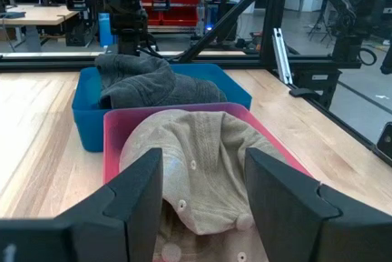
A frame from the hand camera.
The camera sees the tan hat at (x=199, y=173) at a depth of 27 centimeters.
